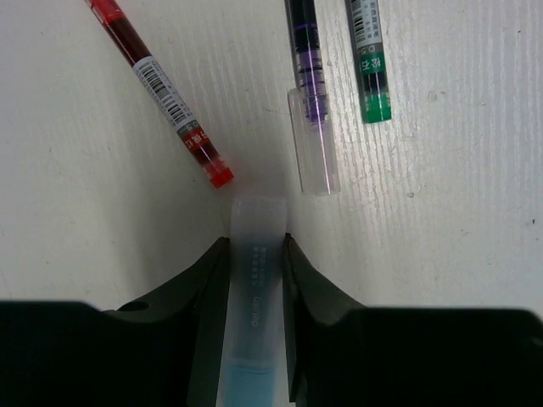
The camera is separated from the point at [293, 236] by 5.9 inches.
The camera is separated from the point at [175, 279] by 3.7 inches.
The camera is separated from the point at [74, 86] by 5.5 inches.
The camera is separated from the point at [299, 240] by 5.9 inches.
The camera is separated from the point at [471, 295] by 6.0 inches.
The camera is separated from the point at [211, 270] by 4.0 inches.
